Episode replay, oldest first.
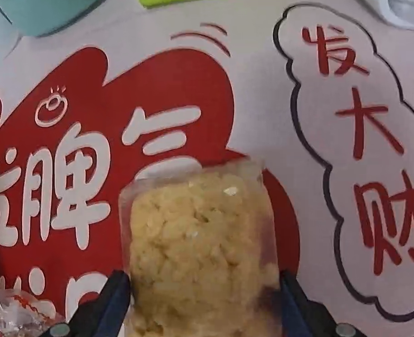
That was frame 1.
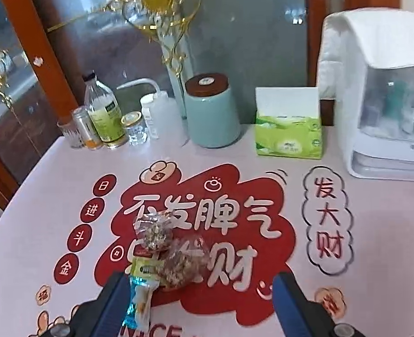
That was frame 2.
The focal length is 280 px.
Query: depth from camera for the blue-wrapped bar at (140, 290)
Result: Roughly 350mm
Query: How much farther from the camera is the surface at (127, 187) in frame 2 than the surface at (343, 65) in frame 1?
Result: 390mm
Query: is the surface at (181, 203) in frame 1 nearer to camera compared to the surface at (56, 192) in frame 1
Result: Yep
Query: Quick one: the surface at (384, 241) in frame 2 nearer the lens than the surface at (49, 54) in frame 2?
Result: Yep
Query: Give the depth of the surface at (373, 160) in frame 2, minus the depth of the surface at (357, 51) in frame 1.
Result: 265mm
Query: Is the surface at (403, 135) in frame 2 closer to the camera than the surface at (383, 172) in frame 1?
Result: Nope
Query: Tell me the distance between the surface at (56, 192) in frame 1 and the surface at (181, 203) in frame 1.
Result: Roughly 92mm
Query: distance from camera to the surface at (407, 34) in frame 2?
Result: Roughly 270mm
